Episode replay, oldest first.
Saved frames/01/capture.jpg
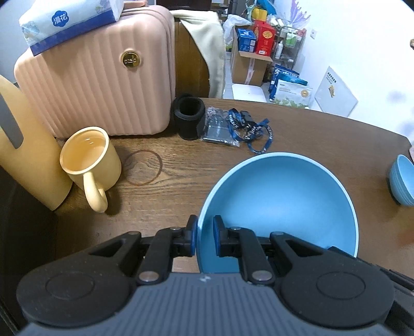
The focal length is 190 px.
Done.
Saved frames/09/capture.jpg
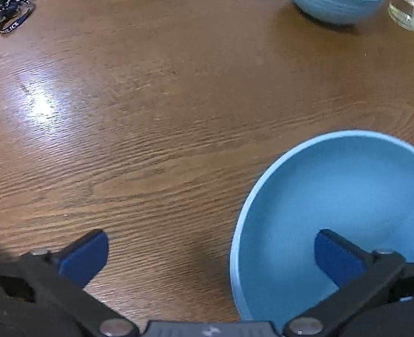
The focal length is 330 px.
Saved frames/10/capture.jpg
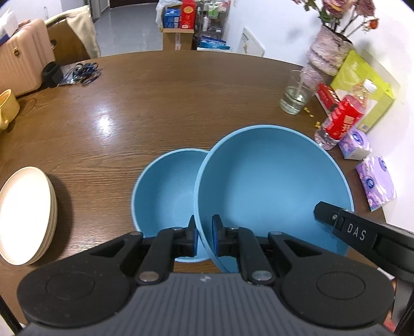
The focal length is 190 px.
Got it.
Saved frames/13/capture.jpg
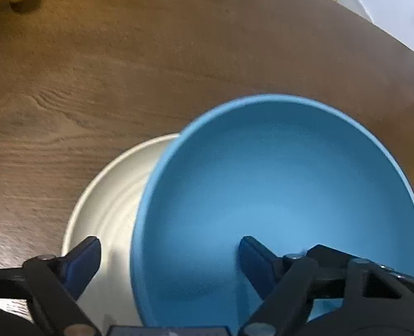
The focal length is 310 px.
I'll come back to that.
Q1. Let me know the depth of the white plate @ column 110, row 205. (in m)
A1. 0.205

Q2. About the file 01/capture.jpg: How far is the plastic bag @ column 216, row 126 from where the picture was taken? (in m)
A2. 0.392

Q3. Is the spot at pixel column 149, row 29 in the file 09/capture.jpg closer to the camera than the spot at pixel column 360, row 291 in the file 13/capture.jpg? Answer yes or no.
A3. no

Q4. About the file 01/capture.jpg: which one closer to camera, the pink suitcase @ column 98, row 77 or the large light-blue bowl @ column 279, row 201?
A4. large light-blue bowl

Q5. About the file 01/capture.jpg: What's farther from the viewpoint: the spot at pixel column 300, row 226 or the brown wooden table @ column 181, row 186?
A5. brown wooden table @ column 181, row 186

